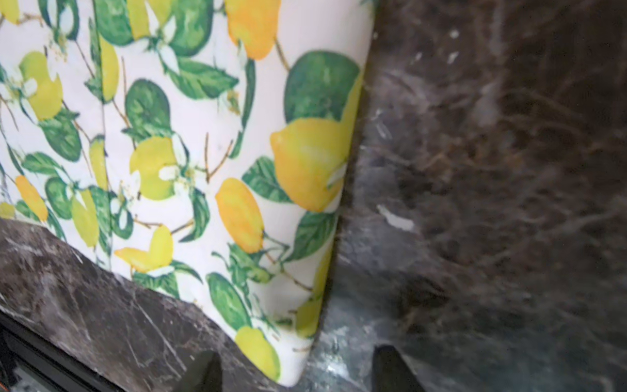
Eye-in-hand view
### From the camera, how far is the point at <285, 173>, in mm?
91 millimetres

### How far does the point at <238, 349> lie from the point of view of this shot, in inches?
5.8 inches

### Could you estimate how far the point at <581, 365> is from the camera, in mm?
85 millimetres

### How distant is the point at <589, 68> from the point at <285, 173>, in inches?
2.6 inches

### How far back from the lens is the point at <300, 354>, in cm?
11.6 centimetres

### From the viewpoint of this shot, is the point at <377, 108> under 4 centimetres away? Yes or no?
No

